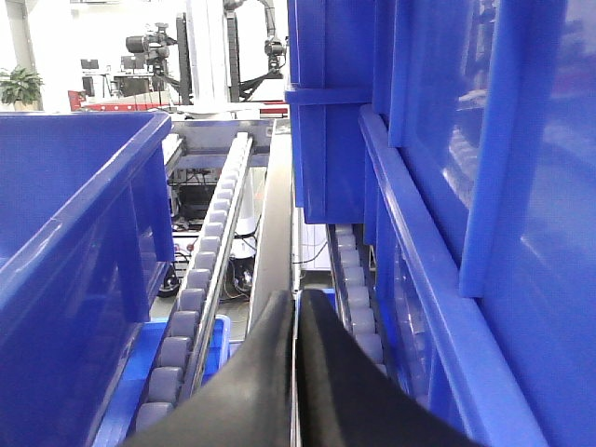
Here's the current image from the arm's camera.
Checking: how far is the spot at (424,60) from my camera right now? 293 millimetres.
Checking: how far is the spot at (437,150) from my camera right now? 261 millimetres.
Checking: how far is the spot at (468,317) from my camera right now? 179 millimetres.
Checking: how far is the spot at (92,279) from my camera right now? 307 millimetres.
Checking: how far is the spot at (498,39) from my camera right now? 148 millimetres.
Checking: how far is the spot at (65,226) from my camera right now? 238 millimetres.
